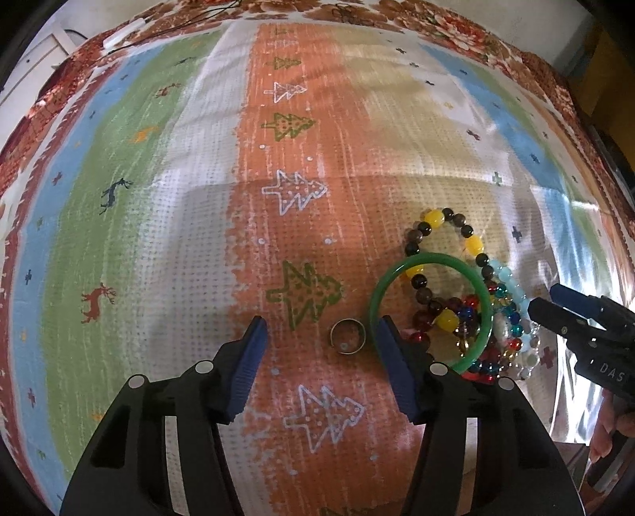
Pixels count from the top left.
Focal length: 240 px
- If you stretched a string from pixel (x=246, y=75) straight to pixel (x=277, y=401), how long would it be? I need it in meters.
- About 0.298 m.
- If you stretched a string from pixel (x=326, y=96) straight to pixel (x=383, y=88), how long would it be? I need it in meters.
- About 0.073 m.
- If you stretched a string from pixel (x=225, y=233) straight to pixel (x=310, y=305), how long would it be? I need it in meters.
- About 0.065 m.
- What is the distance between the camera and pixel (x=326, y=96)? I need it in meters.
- About 0.196 m.
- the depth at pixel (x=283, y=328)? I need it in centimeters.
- About 12.4 cm.
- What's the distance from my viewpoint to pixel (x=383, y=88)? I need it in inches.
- About 8.4 in.
